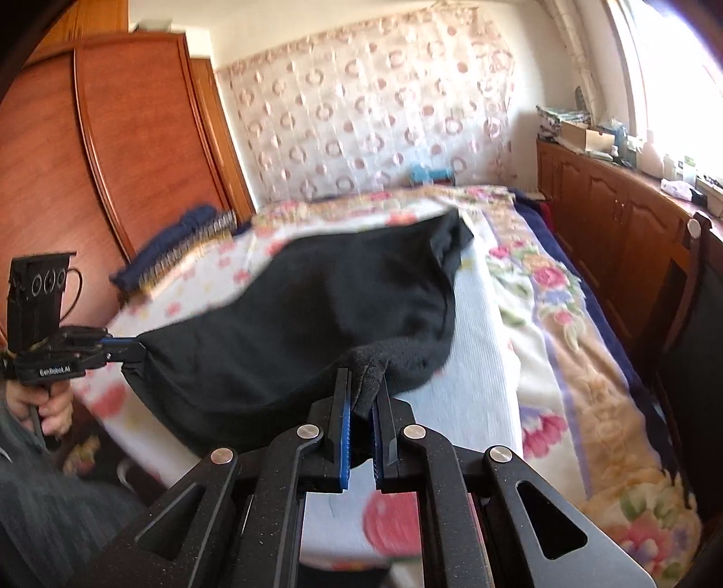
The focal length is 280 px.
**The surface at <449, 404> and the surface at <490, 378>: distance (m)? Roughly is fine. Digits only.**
0.04

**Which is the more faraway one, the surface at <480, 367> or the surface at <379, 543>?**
surface at <480, 367>

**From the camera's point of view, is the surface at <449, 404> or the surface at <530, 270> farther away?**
surface at <530, 270>

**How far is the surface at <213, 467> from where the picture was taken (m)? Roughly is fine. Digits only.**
0.06

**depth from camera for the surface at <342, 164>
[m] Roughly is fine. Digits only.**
1.97

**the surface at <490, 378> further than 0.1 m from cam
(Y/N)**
Y

